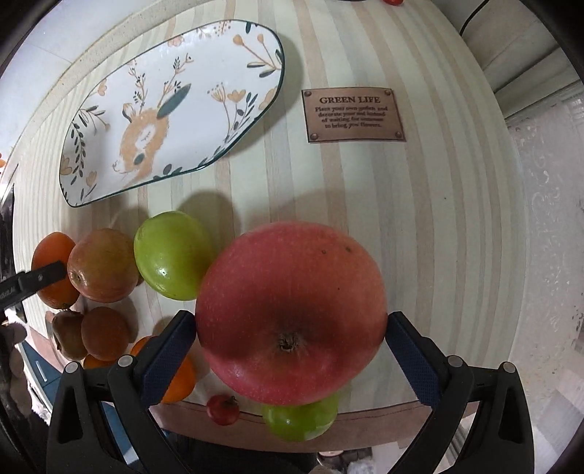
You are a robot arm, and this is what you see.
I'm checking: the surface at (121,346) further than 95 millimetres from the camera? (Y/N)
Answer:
Y
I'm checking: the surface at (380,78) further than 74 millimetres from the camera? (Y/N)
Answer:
Y
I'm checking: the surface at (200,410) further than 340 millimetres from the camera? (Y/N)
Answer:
N
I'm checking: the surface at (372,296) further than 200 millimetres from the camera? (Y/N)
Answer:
N
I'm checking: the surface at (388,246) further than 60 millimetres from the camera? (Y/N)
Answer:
Y
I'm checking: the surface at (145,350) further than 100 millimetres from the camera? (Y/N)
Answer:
N
